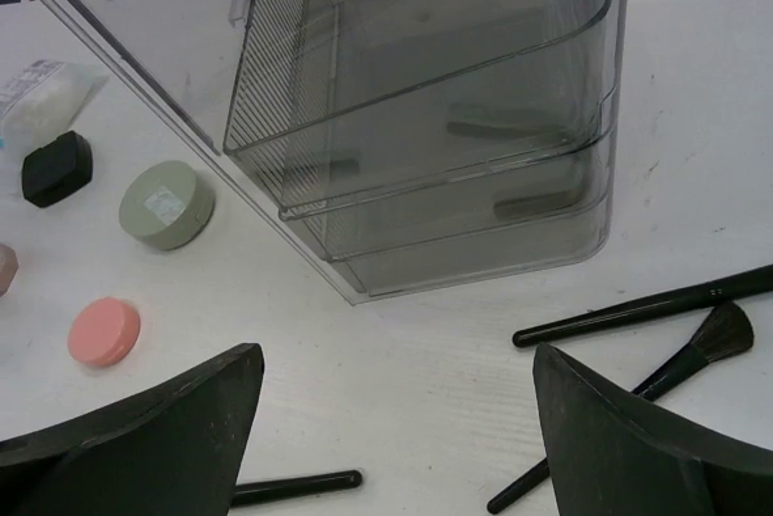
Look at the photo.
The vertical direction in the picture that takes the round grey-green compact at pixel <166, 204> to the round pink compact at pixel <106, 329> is down.
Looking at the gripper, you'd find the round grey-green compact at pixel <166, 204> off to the left in this shot.
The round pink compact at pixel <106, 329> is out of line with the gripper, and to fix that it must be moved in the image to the right.
